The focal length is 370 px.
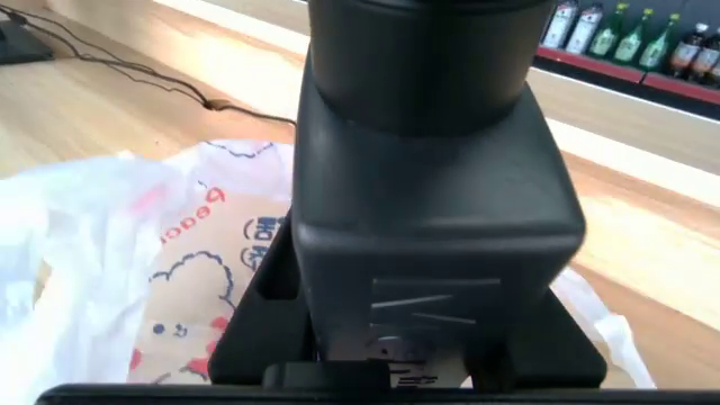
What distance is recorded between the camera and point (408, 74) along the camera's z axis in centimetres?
4.8

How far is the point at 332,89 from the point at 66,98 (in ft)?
2.50

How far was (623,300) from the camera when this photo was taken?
38.0cm

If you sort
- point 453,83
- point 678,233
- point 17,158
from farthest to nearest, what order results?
point 17,158 > point 678,233 > point 453,83

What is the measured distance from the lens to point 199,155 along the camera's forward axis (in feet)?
0.76

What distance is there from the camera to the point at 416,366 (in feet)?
0.27

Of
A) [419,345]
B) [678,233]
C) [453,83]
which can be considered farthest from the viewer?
[678,233]

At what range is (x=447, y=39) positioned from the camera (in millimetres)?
45

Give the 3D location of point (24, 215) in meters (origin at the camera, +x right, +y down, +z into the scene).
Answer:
(-0.126, 0.005, 0.140)

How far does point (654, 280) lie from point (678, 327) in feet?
0.18

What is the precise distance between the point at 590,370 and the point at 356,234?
0.06 metres

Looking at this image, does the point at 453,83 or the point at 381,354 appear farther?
the point at 381,354

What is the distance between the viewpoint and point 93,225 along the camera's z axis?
6.30 inches

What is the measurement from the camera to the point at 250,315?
0.08 meters

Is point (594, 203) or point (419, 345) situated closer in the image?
point (419, 345)

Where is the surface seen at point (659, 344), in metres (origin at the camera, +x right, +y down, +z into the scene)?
(0.302, 0.141, 0.360)

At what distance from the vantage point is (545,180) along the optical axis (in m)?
0.05

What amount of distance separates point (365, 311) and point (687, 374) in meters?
0.44

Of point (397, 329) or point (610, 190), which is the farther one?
point (610, 190)

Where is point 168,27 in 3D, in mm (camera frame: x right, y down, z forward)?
(-342, -321, 670)

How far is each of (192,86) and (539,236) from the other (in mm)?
742

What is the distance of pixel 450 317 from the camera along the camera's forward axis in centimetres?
6.3

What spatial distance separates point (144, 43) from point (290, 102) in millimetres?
393
